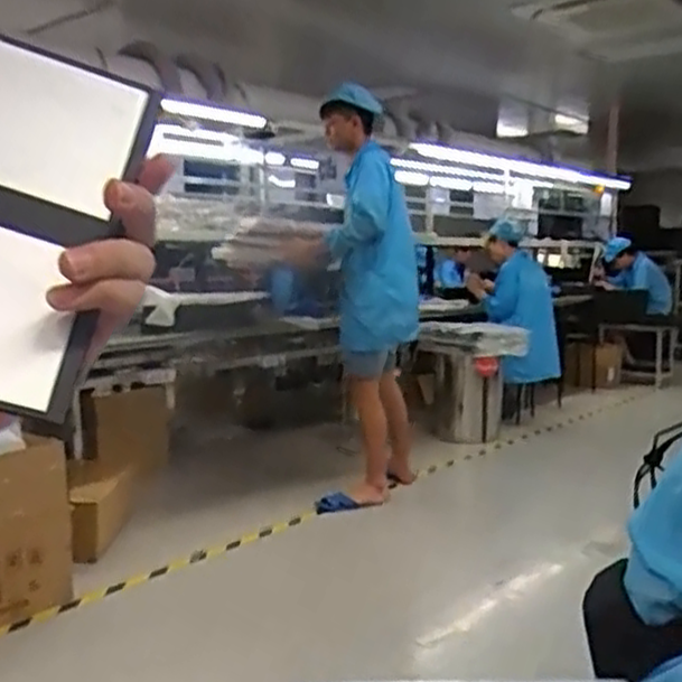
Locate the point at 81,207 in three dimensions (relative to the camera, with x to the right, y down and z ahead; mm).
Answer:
(-114, -58, 359)

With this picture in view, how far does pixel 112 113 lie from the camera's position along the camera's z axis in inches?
15.21

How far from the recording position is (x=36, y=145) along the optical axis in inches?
14.31

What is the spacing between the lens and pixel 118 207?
0.337m

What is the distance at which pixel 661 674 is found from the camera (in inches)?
36.11

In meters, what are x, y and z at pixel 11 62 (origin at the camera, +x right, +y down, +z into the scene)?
(-0.152, -0.128, 0.380)

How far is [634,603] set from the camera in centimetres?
98.7

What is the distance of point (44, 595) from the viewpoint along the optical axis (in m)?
2.626

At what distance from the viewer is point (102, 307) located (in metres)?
0.333

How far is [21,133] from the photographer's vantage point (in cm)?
36.3

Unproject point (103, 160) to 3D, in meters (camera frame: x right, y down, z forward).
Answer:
(-0.108, -0.082, 0.374)

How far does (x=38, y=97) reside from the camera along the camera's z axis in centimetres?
38.0
